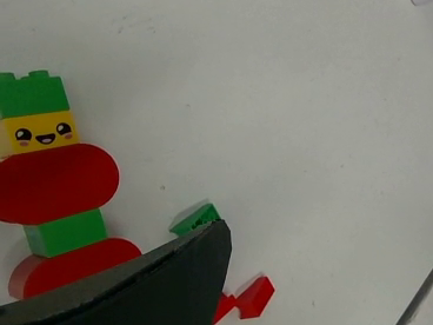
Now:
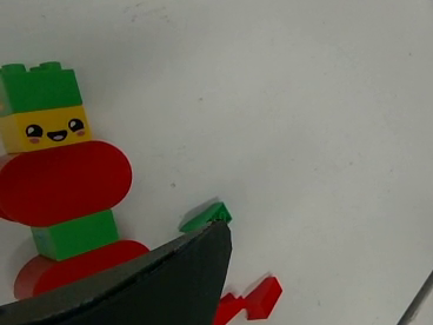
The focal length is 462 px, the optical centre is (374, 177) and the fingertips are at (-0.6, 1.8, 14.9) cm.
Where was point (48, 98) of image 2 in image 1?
[36, 104]
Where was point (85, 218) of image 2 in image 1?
[73, 217]
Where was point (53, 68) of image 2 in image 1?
[41, 76]
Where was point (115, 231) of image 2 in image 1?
[104, 230]
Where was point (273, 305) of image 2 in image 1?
[265, 304]
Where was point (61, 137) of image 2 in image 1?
[50, 140]
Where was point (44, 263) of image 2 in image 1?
[35, 260]
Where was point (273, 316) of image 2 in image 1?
[266, 315]
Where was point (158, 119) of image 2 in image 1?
[145, 124]
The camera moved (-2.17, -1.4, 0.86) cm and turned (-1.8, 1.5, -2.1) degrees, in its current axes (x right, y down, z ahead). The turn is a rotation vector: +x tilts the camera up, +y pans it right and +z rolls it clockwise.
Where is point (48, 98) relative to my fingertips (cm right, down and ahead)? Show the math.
Match in image 1: (36, 104)
Lens distortion: small
Corrected for the turn = (36, 104) rotated by (1.8, -1.5, 2.1) degrees = (18, 75)
Parallax in x = 18 - 48 = -30 px
Pixels from centre = 18 - 374 = -356 px
Depth = (focal length * move right - pixels from centre * move ahead) / parallax = (462 * (-2.17) - (-356) * 0.86) / (-30) = (-1002.54 - (-306.16)) / (-30) = -696.38 / (-30) = 23.2 cm
Right of the camera: about -16.7 cm
Down from the camera: about -4.0 cm
Offset = (right, down, depth) - fingertips = (-16.7, -4.0, 23.2) - (-0.6, 1.8, 14.9) = (-16.1, -5.8, 8.3) cm
Would closing now pinch that exact spot? no
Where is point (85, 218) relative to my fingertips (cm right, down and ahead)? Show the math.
Match in image 1: (73, 217)
Lens distortion: small
Corrected for the turn = (73, 217) rotated by (1.8, -1.5, 2.1) degrees = (55, 192)
Parallax in x = 55 - 85 = -30 px
Pixels from centre = 55 - 374 = -319 px
Depth = (focal length * move right - pixels from centre * move ahead) / parallax = (462 * (-2.17) - (-319) * 0.86) / (-30) = (-1002.54 - (-274.34)) / (-30) = -728.2 / (-30) = 24.3 cm
Right of the camera: about -15.5 cm
Down from the camera: about 2.2 cm
Offset = (right, down, depth) - fingertips = (-15.5, 2.2, 24.3) - (-0.6, 1.8, 14.9) = (-14.9, 0.4, 9.4) cm
Would closing now pinch that exact spot? no
